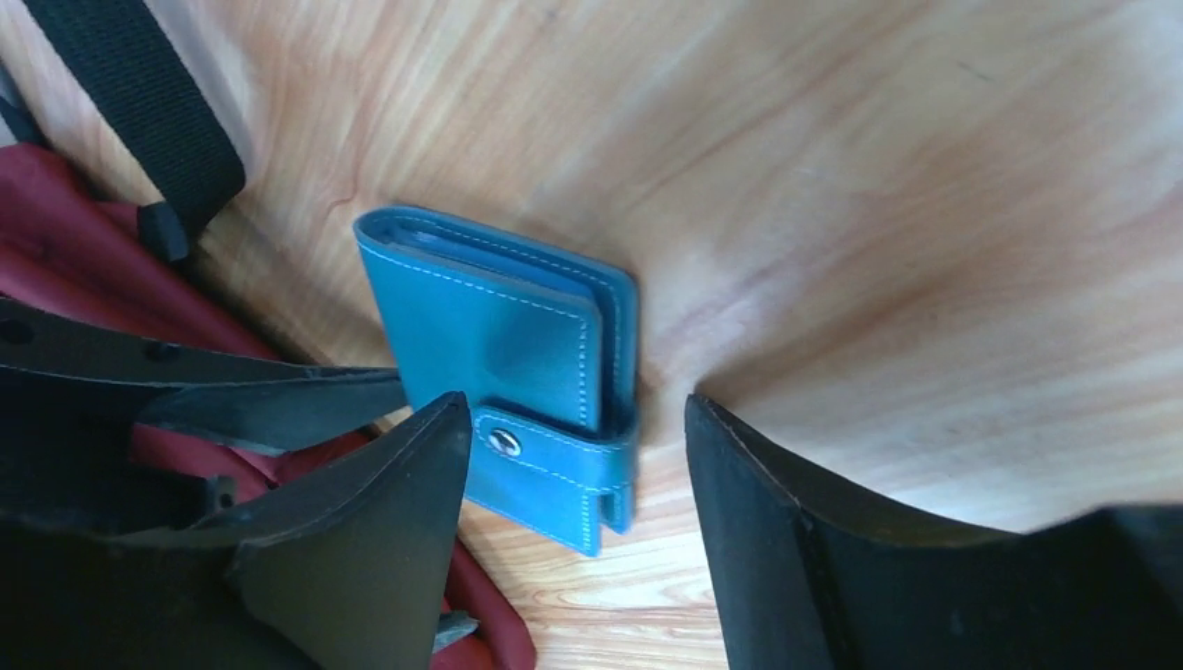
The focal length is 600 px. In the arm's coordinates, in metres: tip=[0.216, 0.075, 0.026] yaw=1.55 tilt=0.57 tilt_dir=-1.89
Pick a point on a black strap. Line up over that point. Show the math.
Black strap: pixel (105, 34)
Spot straight below the gripper: (561, 403)
Offset right in the picture ≈ -0.130 m
Offset up in the picture ≈ 0.072 m
Picture right, in the arm's axes = (cos(yaw), sin(yaw)) = (cos(1.55), sin(1.55)) = (0.021, 1.000)
Picture up, in the arm's axes = (-sin(yaw), cos(yaw)) = (-1.000, 0.021)
Move = offset right * picture right + offset up * picture up = -0.130 * (0.021, 1.000) + 0.072 * (-1.000, 0.021) = (-0.075, -0.128) m
New position = tip + move = (0.216, 0.075) + (-0.075, -0.128) = (0.141, -0.053) m
Length of the move = sqrt((-0.075)^2 + (-0.128)^2) = 0.148 m
Lined up before moving (within 0.02 m)? 0.148 >= 0.02, so no
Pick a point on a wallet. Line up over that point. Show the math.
Wallet: pixel (507, 313)
Spot straight below the gripper: (561, 403)
Offset right in the picture ≈ -0.014 m
Offset up in the picture ≈ 0.024 m
Picture right, in the arm's axes = (cos(yaw), sin(yaw)) = (cos(1.55), sin(1.55)) = (0.021, 1.000)
Picture up, in the arm's axes = (-sin(yaw), cos(yaw)) = (-1.000, 0.021)
Move = offset right * picture right + offset up * picture up = -0.014 * (0.021, 1.000) + 0.024 * (-1.000, 0.021) = (-0.024, -0.013) m
New position = tip + move = (0.216, 0.075) + (-0.024, -0.013) = (0.192, 0.062) m
Length of the move = sqrt((-0.024)^2 + (-0.013)^2) = 0.027 m
Lined up before moving (within 0.02 m)? 0.027 >= 0.02, so no
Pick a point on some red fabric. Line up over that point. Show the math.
Red fabric: pixel (80, 271)
Spot straight below the gripper: (561, 403)
Offset right in the picture ≈ -0.228 m
Offset up in the picture ≈ -0.028 m (as if seen from straight overhead; perspective puts the point's pixel above the landing spot)
Picture right, in the arm's axes = (cos(yaw), sin(yaw)) = (cos(1.55), sin(1.55)) = (0.021, 1.000)
Picture up, in the arm's axes = (-sin(yaw), cos(yaw)) = (-1.000, 0.021)
Move = offset right * picture right + offset up * picture up = -0.228 * (0.021, 1.000) + (-0.028) * (-1.000, 0.021) = (0.023, -0.229) m
New position = tip + move = (0.216, 0.075) + (0.023, -0.229) = (0.239, -0.154) m
Length of the move = sqrt(0.023^2 + (-0.229)^2) = 0.230 m
Lined up before moving (within 0.02 m)? 0.230 >= 0.02, so no
